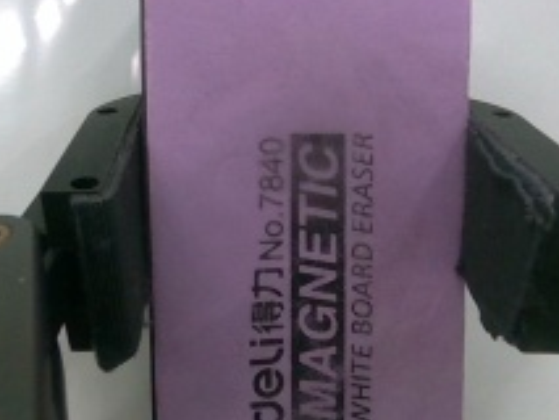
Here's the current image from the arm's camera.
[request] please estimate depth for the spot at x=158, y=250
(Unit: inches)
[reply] 3.6 in
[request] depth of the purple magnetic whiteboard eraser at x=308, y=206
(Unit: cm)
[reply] 9.4 cm
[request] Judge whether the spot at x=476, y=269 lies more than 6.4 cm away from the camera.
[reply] Yes
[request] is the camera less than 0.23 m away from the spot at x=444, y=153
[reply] Yes
